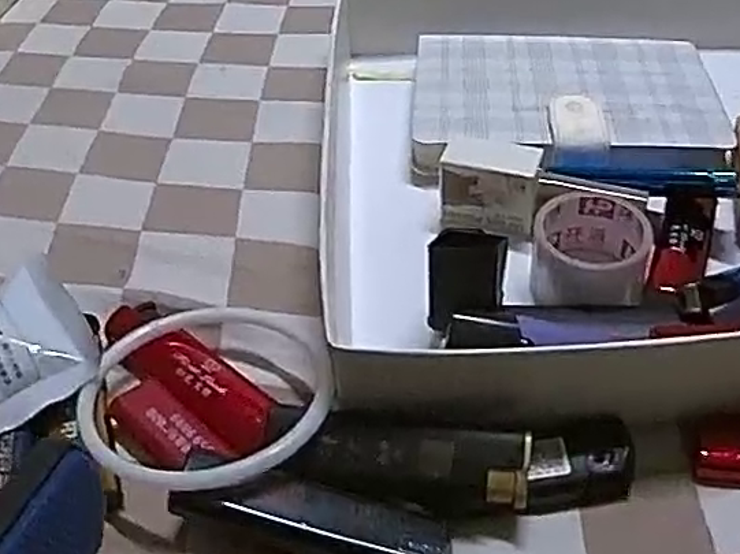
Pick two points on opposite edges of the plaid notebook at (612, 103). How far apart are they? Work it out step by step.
Real size: about 14.8 cm
Edges: (413, 103), (720, 103)
Size in pixels = 720 - 413 = 307 px
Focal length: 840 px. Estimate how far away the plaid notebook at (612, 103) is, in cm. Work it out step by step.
Depth = focal length * real size / size in pixels = 840 * 14.8 / 307 = 40.5 cm
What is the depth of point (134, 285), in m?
0.306
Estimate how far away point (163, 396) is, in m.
0.258
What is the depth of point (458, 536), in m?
0.238
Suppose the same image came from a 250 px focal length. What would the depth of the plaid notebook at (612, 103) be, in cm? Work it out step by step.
Depth = focal length * real size / size in pixels = 250 * 14.8 / 307 = 12.1 cm
